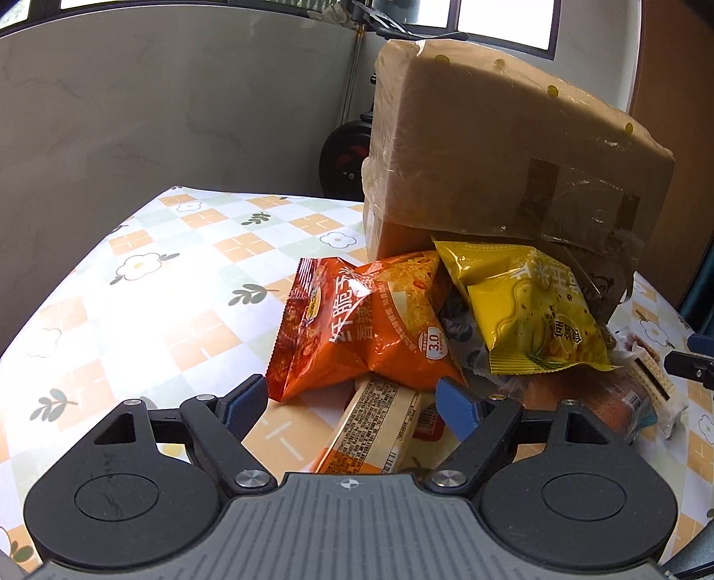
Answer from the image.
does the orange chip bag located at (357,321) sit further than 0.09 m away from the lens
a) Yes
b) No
a

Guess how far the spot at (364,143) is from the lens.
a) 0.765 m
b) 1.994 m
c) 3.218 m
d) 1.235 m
d

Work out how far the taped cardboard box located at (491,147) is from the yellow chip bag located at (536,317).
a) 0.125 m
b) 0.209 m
a

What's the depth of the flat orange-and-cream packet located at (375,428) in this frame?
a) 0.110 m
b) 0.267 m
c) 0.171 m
c

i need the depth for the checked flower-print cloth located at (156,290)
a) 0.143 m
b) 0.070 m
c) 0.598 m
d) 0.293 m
d

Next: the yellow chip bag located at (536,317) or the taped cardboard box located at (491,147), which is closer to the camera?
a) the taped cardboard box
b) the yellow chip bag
b

